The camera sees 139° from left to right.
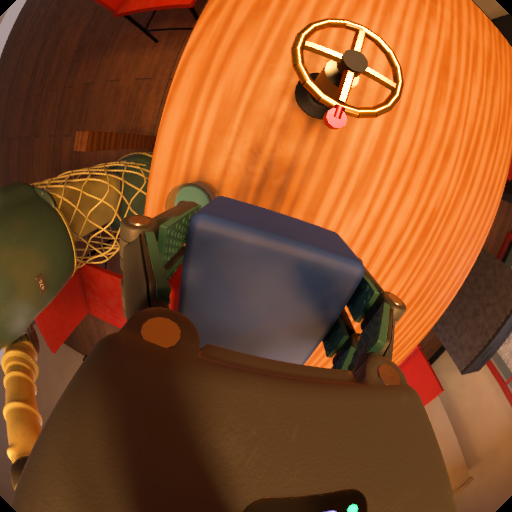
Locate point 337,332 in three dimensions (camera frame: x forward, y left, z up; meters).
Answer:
(0.109, -0.046, -0.044)

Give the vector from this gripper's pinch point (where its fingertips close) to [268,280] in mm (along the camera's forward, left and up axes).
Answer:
(-31, -1, -3)

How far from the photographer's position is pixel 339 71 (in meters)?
0.193

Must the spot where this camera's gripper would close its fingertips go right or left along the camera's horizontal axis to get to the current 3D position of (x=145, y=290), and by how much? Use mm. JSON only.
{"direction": "left", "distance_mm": 33}

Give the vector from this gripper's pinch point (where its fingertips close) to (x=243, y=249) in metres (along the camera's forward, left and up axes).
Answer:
(-0.037, 0.010, 0.011)

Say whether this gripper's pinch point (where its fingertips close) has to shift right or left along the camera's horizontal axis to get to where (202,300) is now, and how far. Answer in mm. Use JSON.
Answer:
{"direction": "left", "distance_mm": 32}

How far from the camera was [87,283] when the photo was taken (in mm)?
1048

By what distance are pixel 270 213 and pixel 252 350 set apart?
0.084 meters

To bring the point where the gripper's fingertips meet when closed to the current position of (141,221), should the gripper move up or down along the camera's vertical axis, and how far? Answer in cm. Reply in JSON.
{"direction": "up", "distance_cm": 2.2}

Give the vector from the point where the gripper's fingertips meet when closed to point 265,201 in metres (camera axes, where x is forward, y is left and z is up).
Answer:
(0.318, -0.016, 0.126)

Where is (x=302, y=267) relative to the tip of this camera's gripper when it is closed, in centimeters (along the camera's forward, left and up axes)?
(-3.5, -1.7, 0.3)

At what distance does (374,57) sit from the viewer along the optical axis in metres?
0.272

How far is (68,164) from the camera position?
1150 millimetres

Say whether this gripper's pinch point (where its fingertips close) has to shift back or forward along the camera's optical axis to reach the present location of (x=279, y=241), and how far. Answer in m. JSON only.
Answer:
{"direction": "back", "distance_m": 0.038}

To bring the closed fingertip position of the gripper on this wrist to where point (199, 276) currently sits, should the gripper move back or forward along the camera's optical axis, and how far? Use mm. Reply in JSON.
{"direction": "back", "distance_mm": 30}

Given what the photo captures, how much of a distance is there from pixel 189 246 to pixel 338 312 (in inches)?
3.28

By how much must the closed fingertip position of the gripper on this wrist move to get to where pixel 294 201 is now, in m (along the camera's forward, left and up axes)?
(0.315, -0.079, 0.127)

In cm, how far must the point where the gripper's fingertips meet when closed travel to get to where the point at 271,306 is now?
3.0

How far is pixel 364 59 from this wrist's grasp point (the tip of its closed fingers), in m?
0.294

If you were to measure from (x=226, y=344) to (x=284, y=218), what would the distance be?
0.083 m
